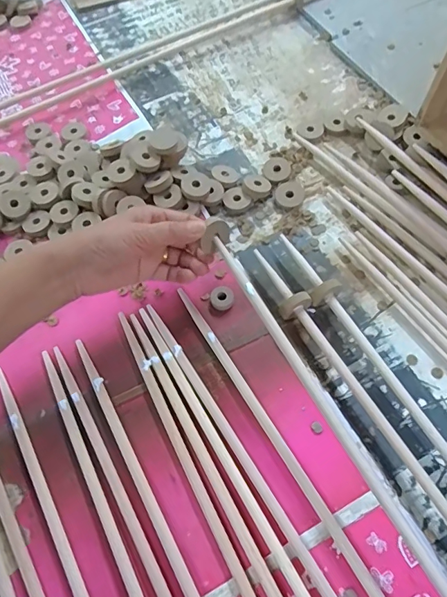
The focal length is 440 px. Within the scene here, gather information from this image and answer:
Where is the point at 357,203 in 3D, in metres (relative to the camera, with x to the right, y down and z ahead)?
(0.163, -0.116, 0.540)

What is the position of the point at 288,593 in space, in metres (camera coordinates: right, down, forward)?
(0.052, 0.238, 0.358)

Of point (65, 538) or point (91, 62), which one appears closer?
point (65, 538)

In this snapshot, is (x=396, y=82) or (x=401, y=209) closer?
(x=401, y=209)

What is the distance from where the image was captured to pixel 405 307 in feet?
1.552

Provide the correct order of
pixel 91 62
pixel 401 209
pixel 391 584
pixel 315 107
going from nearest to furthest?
pixel 391 584 < pixel 401 209 < pixel 315 107 < pixel 91 62

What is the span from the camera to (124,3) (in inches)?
29.44

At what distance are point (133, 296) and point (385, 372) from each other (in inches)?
10.92

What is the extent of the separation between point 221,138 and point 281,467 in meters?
0.423

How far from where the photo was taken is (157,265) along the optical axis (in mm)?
454

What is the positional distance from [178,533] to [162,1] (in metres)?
0.795

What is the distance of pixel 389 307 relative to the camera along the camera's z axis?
474 millimetres

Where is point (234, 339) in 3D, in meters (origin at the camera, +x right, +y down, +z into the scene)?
(0.012, 0.043, 0.464)

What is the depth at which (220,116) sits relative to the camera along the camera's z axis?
2.022 ft

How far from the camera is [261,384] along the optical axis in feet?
1.456

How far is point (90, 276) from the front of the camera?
39.6cm

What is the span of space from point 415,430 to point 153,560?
0.261 meters

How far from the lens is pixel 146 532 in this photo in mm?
388

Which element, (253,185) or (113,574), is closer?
(113,574)

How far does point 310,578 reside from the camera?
362 millimetres

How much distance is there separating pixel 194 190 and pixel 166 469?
308 millimetres

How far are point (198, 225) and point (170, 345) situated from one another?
128mm

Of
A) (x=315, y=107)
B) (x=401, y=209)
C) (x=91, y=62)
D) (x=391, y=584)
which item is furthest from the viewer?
(x=91, y=62)
